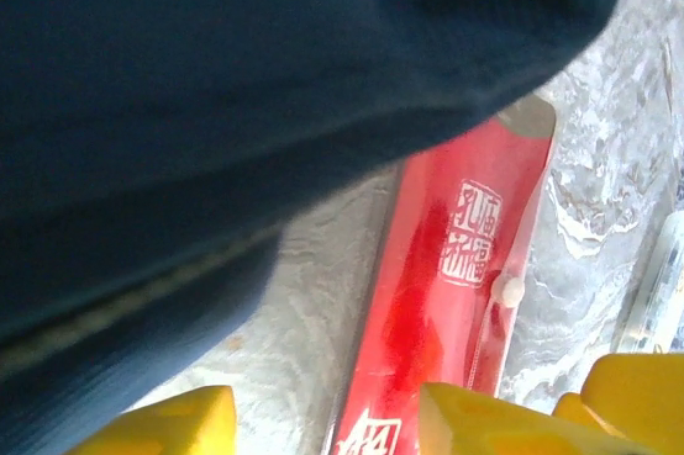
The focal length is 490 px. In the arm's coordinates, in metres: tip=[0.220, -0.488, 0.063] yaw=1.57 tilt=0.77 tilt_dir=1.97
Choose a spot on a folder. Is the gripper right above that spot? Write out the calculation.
Folder: pixel (447, 302)
Where the gripper would land: (219, 348)
Error right in the image ≈ 0.084 m
Error up in the image ≈ -0.005 m (measured in the arm's xy plane; from this camera angle, the point appears above the landing spot)
Image right, in the arm's axes = (cos(yaw), sin(yaw)) = (cos(1.57), sin(1.57)) = (0.001, 1.000)
Image up, in the arm's axes = (-sin(yaw), cos(yaw)) = (-1.000, 0.001)
Move = error right × image right + error up × image up = 0.084 × (0.001, 1.000) + (-0.005) × (-1.000, 0.001) = (0.005, 0.084) m
New position = tip + move = (0.220, -0.488) + (0.005, 0.084) = (0.225, -0.404) m
Distance to move = √(0.005² + 0.084²) = 0.084 m
Lined up (within 0.02 m)? 0.084 ≥ 0.02, so no
